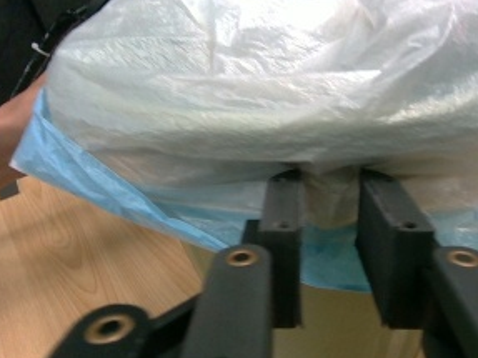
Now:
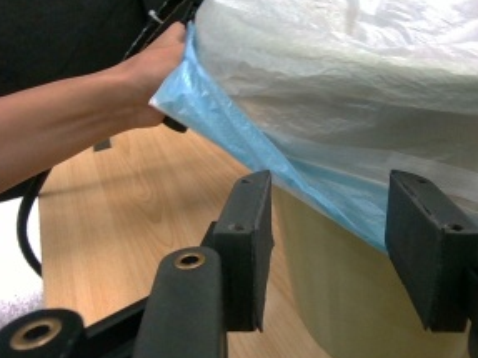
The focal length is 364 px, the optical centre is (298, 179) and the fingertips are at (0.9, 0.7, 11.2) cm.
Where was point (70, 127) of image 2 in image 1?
out of view
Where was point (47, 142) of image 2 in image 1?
out of view
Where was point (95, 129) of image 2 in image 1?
out of view
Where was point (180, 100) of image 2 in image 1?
[36, 158]
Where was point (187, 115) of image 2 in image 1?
[45, 171]
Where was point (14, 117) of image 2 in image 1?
out of view
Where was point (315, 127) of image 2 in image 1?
[165, 174]
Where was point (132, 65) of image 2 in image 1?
[15, 107]
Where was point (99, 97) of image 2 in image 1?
out of view
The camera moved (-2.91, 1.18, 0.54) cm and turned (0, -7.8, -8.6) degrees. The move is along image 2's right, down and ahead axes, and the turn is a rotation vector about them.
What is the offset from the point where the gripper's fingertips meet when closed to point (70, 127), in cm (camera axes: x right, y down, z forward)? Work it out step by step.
In image 1: out of view, so can't triangulate
Depth ≈ 27.4 cm
Right of the camera ≈ -17.4 cm
Down from the camera ≈ -4.0 cm
Offset = (right, down, depth) − fingertips = (-17.4, -4.0, 27.4) − (0.9, 0.7, 11.2) = (-18.3, -4.7, 16.2) cm
Would the fingertips close on that exact spot? no
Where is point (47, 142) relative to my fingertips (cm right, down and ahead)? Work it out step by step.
In image 1: out of view, so can't triangulate
Depth ≈ 27.1 cm
Right of the camera ≈ -18.9 cm
Down from the camera ≈ -2.8 cm
Offset = (right, down, depth) − fingertips = (-18.9, -2.8, 27.1) − (0.9, 0.7, 11.2) = (-19.8, -3.5, 15.9) cm
Would the fingertips close on that exact spot? no
